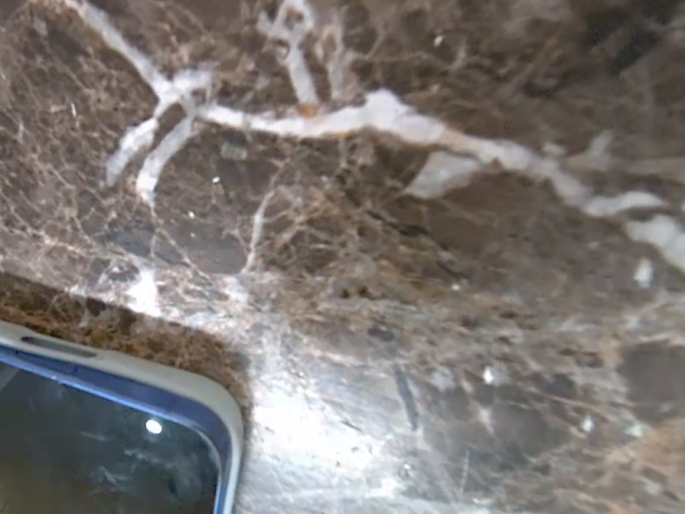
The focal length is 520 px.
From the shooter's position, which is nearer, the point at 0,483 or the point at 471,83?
the point at 471,83

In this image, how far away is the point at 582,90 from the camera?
0.365ft

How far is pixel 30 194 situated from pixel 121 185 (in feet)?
0.089

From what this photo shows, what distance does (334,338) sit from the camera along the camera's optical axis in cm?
12.6

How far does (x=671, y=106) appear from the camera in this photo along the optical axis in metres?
0.112

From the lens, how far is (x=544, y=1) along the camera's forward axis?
0.352 feet

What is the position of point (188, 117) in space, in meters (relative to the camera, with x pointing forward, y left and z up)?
(0.114, 0.035, 0.030)

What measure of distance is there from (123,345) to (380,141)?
0.267 feet

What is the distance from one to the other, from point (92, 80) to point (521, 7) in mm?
89

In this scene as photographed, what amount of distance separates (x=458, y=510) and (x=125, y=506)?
0.291ft

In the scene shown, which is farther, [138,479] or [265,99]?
[138,479]

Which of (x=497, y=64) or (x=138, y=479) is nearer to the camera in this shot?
(x=497, y=64)

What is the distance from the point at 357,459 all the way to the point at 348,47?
91mm

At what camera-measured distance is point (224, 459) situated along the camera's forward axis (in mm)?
123

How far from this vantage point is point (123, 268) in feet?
0.406

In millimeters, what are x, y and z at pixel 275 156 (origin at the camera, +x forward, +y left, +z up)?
(115, 16, 21)

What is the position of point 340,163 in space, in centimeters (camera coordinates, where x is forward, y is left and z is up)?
(11.6, 0.2, 1.9)

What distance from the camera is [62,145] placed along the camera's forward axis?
0.116m

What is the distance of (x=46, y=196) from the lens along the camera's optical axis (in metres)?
0.119

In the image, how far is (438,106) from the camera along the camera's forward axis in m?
0.112

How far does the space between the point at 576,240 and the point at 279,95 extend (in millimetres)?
65
